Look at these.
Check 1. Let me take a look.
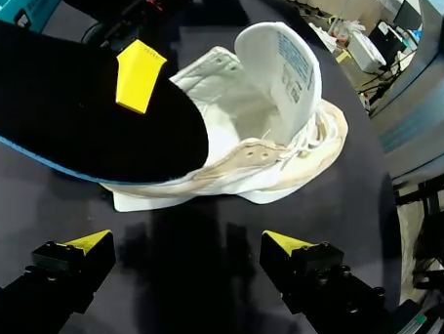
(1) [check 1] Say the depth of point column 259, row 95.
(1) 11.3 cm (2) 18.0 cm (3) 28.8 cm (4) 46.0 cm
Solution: (2)
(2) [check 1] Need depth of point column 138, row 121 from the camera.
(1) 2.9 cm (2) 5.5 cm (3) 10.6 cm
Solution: (3)
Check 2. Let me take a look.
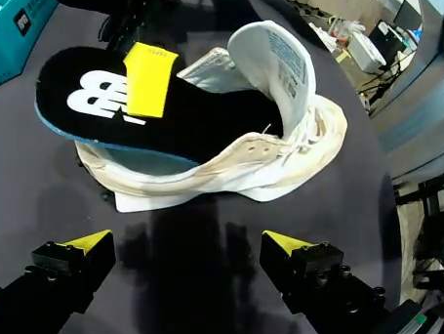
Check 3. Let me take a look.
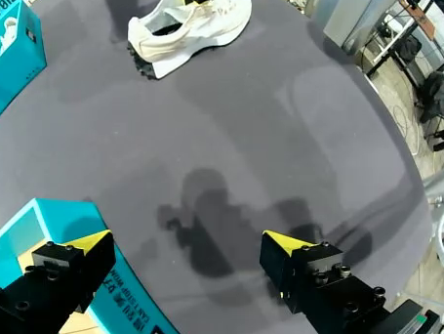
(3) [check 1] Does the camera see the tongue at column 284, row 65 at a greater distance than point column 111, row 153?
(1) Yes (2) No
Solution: (1)
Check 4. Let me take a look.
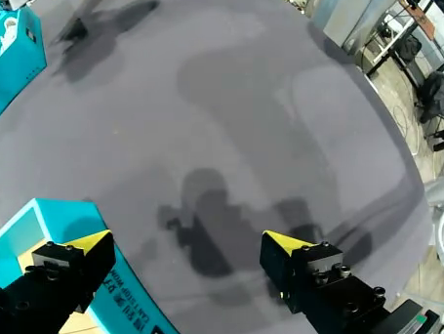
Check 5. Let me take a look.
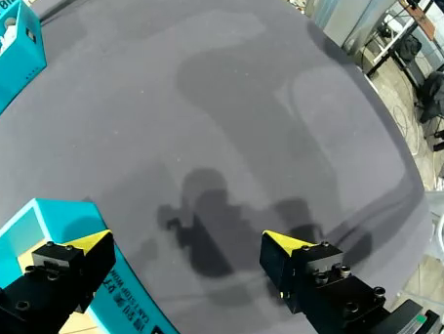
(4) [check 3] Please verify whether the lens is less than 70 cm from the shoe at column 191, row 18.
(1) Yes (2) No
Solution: (1)
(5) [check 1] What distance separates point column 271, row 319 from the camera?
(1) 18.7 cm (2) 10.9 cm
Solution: (1)
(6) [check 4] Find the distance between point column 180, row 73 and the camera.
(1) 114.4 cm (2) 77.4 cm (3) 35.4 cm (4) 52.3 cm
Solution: (3)
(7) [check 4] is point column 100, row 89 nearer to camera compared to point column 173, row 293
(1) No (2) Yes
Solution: (1)
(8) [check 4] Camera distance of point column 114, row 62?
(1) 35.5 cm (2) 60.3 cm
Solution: (1)
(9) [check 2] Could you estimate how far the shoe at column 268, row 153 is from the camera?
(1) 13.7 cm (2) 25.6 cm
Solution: (1)
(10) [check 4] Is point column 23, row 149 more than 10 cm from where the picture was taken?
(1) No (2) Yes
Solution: (2)
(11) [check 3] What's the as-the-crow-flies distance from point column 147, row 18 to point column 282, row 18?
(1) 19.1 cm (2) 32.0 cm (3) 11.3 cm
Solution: (2)
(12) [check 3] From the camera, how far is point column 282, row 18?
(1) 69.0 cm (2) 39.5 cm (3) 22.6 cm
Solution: (2)
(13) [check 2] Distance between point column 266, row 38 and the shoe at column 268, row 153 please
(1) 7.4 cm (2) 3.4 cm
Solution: (1)
